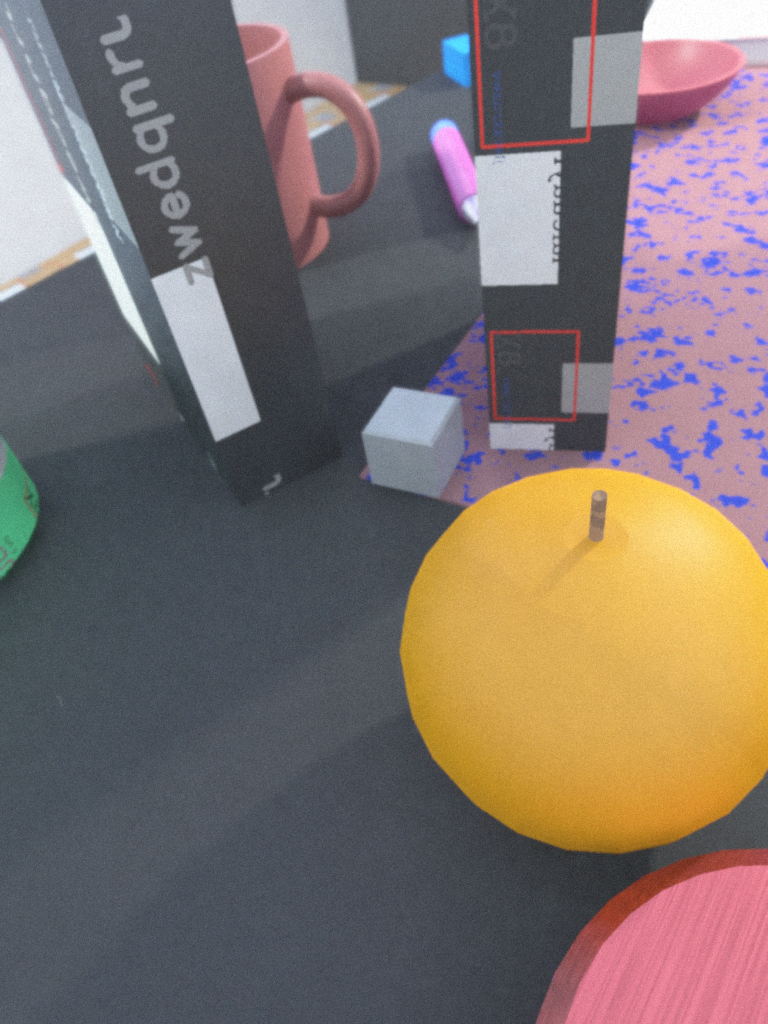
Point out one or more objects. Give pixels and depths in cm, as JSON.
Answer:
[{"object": "block", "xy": [415, 441], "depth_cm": 22.5}]

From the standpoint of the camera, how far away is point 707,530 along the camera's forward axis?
0.133m

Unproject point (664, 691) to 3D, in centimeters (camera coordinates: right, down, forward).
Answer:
(4.4, 2.8, 11.7)

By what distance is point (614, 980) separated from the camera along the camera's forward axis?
114mm

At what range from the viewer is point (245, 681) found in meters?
0.203

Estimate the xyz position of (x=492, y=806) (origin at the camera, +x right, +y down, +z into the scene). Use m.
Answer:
(0.020, 0.054, 0.137)

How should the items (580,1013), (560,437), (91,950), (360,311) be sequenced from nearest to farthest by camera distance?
(580,1013) → (91,950) → (560,437) → (360,311)

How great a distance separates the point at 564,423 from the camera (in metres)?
0.237

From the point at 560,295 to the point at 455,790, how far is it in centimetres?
13.2

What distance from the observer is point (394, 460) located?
9.22 inches

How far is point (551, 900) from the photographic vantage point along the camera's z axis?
155 millimetres

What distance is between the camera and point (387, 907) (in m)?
0.159

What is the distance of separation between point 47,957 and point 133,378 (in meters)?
0.220

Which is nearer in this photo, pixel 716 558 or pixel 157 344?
pixel 716 558

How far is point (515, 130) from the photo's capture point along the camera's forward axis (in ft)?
0.581

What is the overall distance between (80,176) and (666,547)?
0.192m

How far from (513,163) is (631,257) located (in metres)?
0.163

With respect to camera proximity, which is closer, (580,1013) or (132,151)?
(580,1013)
